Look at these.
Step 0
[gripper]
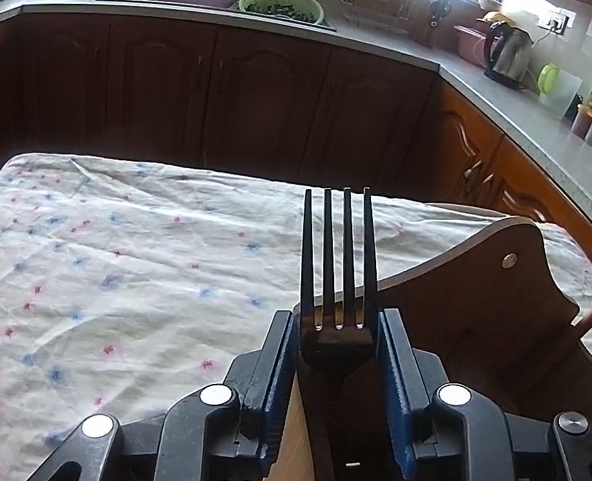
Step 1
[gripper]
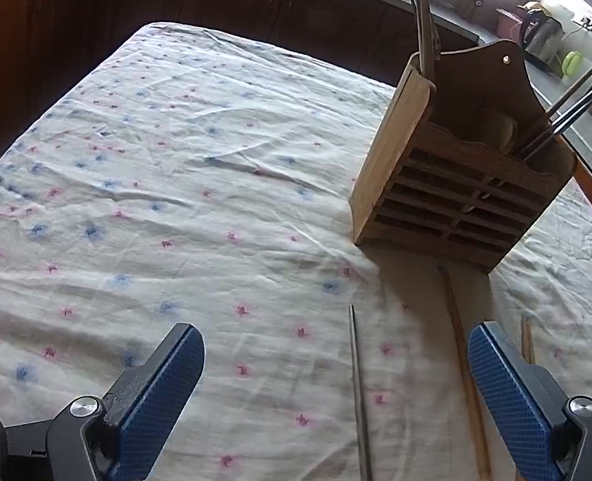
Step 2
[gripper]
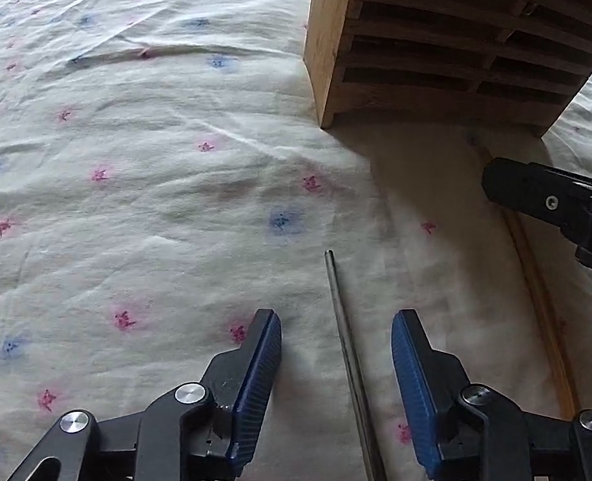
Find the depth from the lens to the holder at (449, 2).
~12.0 cm
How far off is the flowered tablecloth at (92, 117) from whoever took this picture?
~16.0 cm
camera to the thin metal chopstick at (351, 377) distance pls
~12.2 cm
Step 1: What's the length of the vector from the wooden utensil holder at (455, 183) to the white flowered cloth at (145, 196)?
~22.7 cm
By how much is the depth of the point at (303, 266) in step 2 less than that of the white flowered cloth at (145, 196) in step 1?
14.0 cm
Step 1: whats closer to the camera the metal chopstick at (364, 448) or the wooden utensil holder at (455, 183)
The metal chopstick
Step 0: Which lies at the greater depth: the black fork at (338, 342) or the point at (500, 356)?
The point at (500, 356)
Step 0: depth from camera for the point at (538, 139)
~73.4 cm
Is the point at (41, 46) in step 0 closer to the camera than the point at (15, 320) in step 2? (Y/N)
N
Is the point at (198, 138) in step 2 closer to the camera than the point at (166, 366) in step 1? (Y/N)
N
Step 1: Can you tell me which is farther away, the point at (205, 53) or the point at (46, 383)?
The point at (205, 53)
